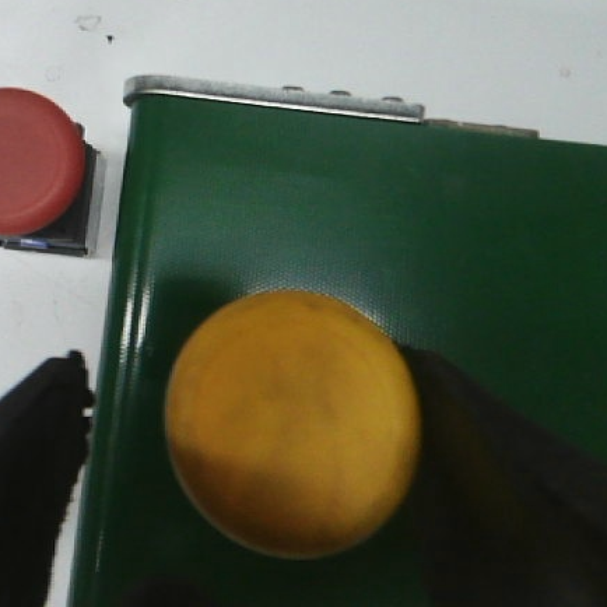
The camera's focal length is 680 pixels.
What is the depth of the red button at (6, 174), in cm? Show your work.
True span ≈ 3.8 cm
Endpoints: (6, 88), (6, 235)
Span in the image = 235 - 88 = 147 px
Distance from the camera = focal length · true span / span in the image = 680 · 3.8 / 147 = 17.6 cm
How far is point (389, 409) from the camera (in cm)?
10.6
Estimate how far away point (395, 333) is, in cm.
18.0
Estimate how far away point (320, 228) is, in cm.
18.2
